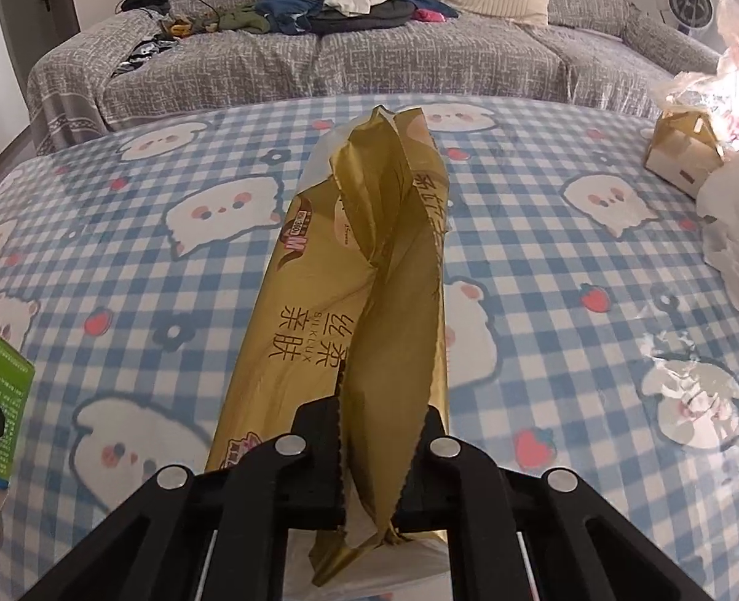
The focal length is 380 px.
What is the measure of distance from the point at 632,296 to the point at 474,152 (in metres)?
0.20

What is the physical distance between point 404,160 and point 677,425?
222 mm

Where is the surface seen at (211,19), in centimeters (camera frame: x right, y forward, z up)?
(-56.5, 97.7, 98.0)

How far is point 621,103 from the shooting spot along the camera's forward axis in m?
0.82

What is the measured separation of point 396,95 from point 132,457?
1.471 feet

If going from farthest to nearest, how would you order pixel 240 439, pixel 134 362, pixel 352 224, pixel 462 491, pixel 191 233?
pixel 191 233
pixel 134 362
pixel 352 224
pixel 240 439
pixel 462 491

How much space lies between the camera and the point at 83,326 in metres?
0.22

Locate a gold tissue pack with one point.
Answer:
[355,322]

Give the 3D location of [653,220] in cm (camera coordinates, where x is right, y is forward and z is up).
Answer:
(26.8, 27.8, 7.1)

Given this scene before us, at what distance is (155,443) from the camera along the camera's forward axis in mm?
171

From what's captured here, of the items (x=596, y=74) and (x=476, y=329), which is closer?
(x=476, y=329)

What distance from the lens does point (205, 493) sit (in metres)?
0.07

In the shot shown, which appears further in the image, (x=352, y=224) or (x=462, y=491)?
(x=352, y=224)

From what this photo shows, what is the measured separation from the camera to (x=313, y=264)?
0.16 m

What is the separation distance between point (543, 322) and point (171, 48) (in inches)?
48.72

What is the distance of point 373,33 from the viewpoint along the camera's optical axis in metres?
0.78

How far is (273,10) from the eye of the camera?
818mm

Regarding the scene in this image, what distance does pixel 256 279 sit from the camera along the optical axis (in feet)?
0.79
